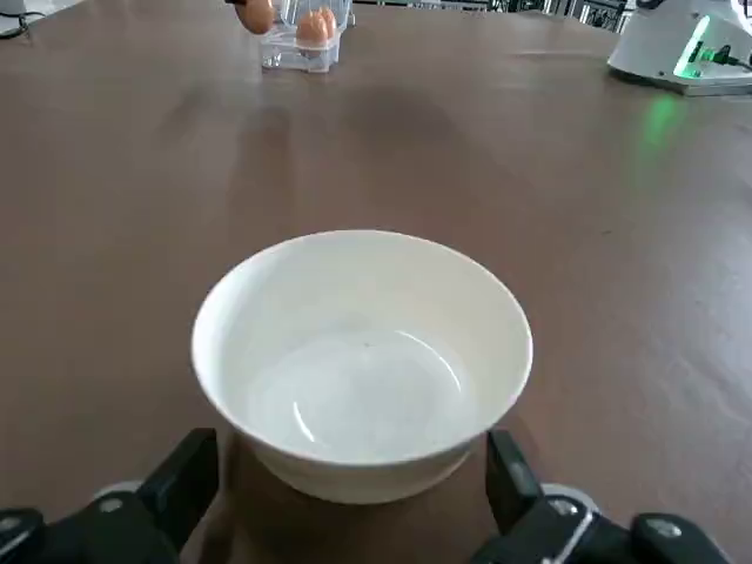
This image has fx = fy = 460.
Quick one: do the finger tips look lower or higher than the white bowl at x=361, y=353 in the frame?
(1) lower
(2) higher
(1) lower
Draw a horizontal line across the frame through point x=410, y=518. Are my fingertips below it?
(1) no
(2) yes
(1) no
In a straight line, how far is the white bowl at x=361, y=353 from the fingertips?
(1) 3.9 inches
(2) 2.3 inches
(2) 2.3 inches
